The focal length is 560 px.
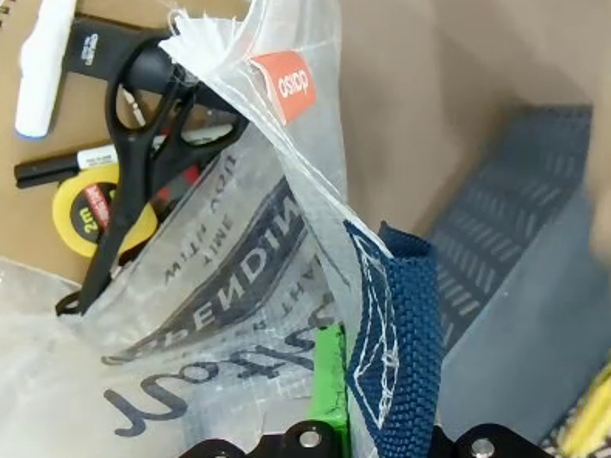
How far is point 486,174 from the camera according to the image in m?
0.353

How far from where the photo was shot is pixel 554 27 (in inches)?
13.99

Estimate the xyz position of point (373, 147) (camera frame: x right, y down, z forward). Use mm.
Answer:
(45, -53, 363)

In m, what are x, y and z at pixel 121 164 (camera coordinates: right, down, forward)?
(-0.095, -0.033, 0.279)

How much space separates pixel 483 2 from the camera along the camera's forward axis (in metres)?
0.346

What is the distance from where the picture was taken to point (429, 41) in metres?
0.349

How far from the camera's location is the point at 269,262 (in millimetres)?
247

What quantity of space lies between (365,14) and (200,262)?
0.618 feet

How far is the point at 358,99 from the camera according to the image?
0.355 m

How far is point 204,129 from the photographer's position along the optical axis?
28.8cm

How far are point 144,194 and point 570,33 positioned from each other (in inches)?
12.21

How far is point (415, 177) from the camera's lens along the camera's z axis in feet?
1.219

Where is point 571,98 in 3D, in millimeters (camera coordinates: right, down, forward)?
(194, -95, 370)

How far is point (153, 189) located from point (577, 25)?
314 mm

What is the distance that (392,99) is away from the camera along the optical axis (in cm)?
35.6

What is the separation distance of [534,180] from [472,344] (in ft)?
0.325

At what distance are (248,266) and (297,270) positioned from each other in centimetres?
3.7

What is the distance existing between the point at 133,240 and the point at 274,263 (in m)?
0.108
